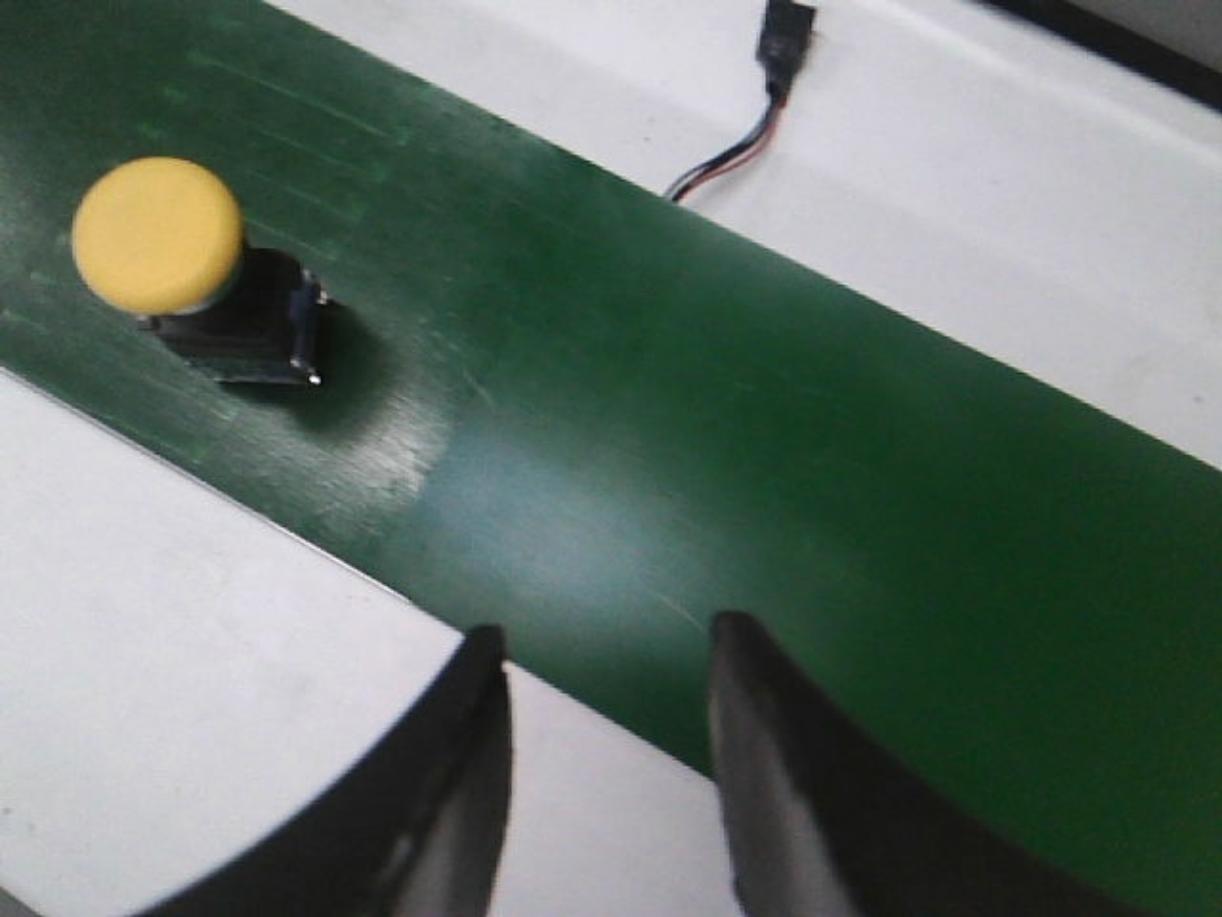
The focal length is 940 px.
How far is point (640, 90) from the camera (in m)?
0.378
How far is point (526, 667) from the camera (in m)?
0.264
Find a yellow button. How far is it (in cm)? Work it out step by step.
Pixel: (159, 220)
Edge pixels: (73, 235), (241, 235)
Size in the image = 241 − 73 = 168 px
Physical size ≈ 3.6 cm
Distance = focal length × physical size ÷ size in the image = 940 × 3.6 ÷ 168 = 20.1 cm
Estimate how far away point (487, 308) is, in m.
0.287
